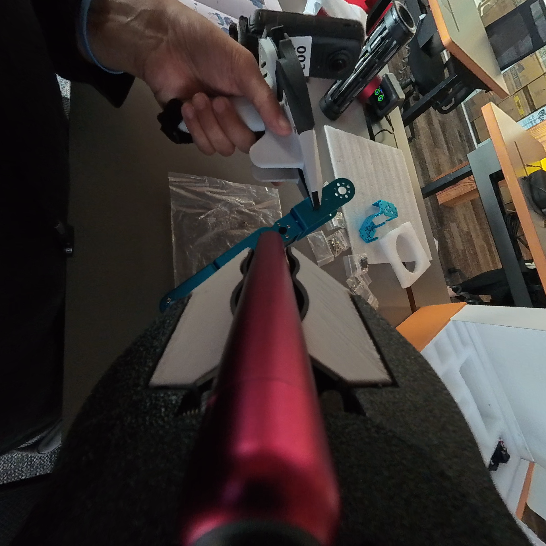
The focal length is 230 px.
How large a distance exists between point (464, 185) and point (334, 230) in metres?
2.523

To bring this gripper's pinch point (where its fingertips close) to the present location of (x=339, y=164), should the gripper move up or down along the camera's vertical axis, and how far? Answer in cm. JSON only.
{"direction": "up", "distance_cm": 21.5}

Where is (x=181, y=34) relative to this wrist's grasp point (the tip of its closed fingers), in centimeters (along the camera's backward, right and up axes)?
(-3.1, -7.2, 17.6)

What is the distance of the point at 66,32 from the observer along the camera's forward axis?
0.606 feet

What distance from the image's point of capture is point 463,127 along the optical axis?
3.195 metres

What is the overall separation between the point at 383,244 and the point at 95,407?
1.704 feet

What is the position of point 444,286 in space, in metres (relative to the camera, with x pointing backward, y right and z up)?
(-0.592, 0.443, -0.036)

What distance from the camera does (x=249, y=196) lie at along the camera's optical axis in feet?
1.201

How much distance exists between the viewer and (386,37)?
0.383m

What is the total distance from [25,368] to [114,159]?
9.46 inches

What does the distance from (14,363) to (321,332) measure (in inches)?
10.09

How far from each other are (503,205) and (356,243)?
3.386ft

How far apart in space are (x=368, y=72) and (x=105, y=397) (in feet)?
1.935

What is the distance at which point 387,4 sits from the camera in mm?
1848

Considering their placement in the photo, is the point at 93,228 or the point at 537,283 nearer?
the point at 93,228

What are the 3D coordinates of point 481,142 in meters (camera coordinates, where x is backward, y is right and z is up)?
(-3.264, 2.964, 1.866)

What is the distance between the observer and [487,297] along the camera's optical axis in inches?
68.41

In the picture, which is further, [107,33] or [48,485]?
[107,33]

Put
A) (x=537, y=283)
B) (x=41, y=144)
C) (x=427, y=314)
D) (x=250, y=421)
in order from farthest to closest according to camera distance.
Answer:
(x=537, y=283)
(x=427, y=314)
(x=41, y=144)
(x=250, y=421)

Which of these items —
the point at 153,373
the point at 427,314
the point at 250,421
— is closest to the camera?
the point at 250,421

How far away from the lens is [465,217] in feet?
8.353

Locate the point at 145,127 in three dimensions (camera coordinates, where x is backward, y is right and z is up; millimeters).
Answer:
(-311, -174, 198)

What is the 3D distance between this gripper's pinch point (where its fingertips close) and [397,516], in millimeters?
129

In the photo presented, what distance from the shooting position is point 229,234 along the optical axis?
1.100 ft

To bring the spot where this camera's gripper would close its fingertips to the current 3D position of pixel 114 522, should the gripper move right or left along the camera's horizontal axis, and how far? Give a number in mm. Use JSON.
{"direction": "left", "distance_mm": 26}

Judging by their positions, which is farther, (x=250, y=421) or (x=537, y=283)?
(x=537, y=283)

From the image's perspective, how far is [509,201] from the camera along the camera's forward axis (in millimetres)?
1022
